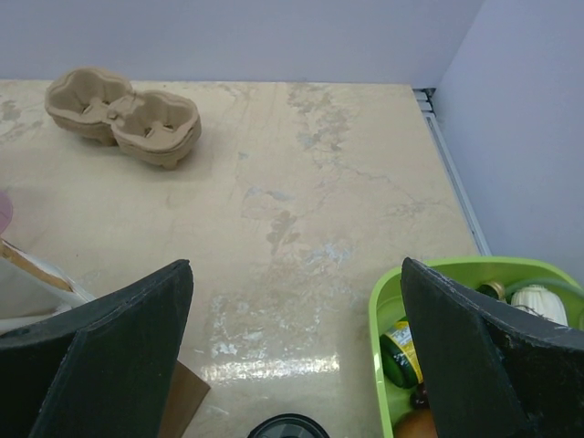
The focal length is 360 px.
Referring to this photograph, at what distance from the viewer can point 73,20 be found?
1.771 feet

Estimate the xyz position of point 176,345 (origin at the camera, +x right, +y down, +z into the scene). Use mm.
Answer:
(-44, 43, 128)

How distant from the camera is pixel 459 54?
2.145 ft

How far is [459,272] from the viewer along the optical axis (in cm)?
44.2

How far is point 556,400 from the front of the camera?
61mm

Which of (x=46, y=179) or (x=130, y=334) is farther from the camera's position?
(x=46, y=179)

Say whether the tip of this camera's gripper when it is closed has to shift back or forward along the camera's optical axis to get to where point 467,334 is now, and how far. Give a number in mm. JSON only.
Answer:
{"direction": "back", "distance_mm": 59}

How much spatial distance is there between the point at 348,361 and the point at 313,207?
22.3 cm

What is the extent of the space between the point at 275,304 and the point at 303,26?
1.477 feet

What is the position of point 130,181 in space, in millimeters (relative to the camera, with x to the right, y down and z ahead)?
(-251, -64, 528)

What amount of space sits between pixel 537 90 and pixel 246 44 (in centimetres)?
45.0

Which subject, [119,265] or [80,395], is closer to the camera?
[80,395]

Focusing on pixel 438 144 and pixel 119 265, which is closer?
pixel 119 265

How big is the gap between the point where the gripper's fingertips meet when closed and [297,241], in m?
0.359

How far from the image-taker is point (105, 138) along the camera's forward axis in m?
0.525

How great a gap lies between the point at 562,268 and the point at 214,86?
0.612 metres

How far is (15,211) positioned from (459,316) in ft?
1.908

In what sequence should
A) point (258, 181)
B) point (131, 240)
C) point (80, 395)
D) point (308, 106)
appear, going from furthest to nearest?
point (308, 106) > point (258, 181) > point (131, 240) > point (80, 395)

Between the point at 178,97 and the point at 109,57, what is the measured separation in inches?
7.33

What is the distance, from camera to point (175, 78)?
64.6 centimetres

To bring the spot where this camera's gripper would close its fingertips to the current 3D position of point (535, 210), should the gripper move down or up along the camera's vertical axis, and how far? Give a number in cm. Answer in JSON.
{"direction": "up", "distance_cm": 3.8}

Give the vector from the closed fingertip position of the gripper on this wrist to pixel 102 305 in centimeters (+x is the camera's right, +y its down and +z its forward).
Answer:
(-5.1, 0.4, -5.5)

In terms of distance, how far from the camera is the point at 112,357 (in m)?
0.086

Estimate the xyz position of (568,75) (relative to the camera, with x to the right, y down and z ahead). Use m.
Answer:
(0.335, -0.186, 0.442)

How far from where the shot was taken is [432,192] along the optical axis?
1.906 feet

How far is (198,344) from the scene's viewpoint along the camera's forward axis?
16.74 inches

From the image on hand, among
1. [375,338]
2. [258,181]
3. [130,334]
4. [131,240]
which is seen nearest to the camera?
[130,334]
